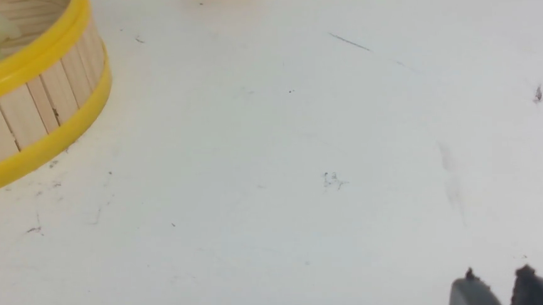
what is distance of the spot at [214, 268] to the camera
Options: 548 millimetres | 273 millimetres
273 millimetres

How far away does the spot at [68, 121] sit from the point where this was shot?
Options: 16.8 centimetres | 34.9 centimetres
34.9 centimetres

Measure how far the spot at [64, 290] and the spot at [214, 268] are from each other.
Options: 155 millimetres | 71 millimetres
71 millimetres

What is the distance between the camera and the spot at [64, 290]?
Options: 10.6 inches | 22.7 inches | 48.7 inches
10.6 inches

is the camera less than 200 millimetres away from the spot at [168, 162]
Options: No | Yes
No

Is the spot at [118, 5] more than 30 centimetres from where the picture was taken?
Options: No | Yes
Yes

